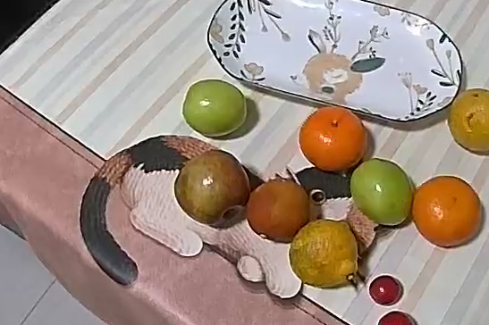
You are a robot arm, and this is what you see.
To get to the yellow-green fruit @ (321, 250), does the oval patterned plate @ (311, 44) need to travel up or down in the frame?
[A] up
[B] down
B

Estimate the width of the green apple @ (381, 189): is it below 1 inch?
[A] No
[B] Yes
A

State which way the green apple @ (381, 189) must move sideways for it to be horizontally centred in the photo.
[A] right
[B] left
B

